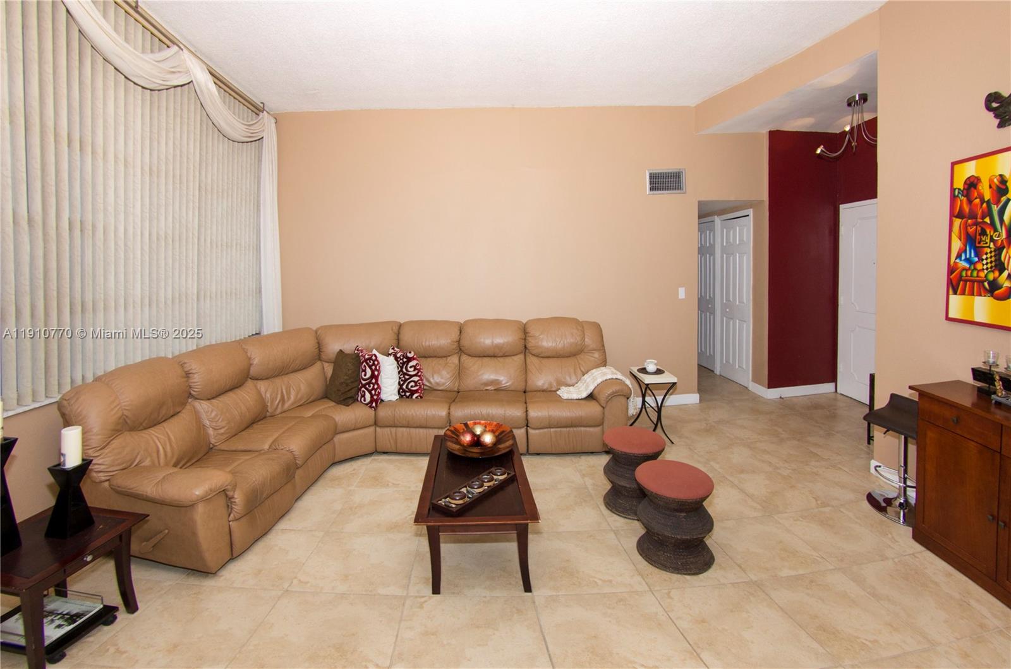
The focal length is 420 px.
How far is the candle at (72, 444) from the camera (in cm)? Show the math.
Edges: (70, 425), (71, 468)
Physical size ~ 16.9 cm
Size in pixels = sqrt((71 - 70)**2 + (468 - 425)**2) = 43 px
Distance = focal length * physical size / size in pixels = 420 * 16.9 / 43 = 165.1 cm
